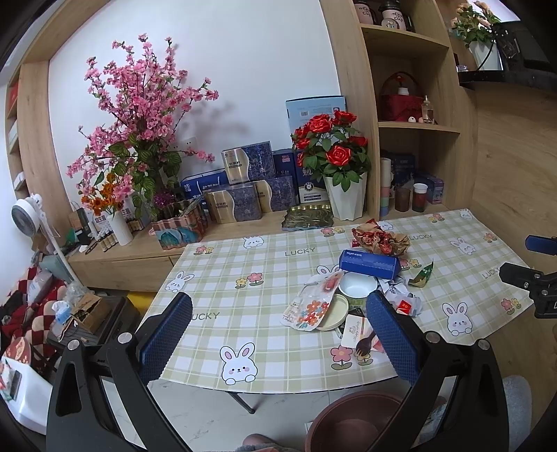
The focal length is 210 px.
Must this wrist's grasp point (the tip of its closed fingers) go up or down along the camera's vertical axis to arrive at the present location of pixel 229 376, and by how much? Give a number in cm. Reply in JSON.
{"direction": "down", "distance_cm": 23.9}

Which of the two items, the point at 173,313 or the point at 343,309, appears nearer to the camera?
the point at 173,313

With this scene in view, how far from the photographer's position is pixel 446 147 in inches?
26.57

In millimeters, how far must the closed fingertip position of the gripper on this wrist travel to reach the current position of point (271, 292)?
407

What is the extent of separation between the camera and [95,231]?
1.150 metres

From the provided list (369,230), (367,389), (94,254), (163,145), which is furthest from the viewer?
(94,254)

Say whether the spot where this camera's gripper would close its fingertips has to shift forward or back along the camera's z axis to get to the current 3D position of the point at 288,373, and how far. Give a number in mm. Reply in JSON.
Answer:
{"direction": "forward", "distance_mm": 194}

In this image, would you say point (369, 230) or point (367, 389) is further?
point (367, 389)

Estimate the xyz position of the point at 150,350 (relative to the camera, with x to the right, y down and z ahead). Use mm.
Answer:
(-50, 48, 65)

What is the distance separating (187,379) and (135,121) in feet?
3.305

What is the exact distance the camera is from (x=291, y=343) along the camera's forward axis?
38.2 cm

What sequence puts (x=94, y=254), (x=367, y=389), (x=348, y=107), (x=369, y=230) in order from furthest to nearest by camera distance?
(x=94, y=254) > (x=348, y=107) > (x=367, y=389) > (x=369, y=230)

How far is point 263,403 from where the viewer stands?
25.03 inches

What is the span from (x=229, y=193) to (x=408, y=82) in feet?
3.435

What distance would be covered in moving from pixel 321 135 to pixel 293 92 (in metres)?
0.414

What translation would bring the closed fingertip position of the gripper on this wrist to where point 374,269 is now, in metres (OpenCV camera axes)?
(0.193, 0.041, 0.258)

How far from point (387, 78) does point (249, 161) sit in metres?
0.807

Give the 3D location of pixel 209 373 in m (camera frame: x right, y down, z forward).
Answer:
(-0.131, 0.279, 0.336)

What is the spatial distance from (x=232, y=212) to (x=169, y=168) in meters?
0.468

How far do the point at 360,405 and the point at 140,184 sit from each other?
1.308m

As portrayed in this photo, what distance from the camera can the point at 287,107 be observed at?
834 mm

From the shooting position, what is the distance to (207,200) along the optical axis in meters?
0.966

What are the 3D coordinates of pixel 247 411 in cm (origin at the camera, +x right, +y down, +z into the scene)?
(-11.5, 69.9, 60.4)

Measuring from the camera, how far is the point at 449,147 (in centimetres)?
64.9

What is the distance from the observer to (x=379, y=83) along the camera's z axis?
0.766m

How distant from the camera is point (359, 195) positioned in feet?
2.475

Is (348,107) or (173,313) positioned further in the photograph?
(348,107)
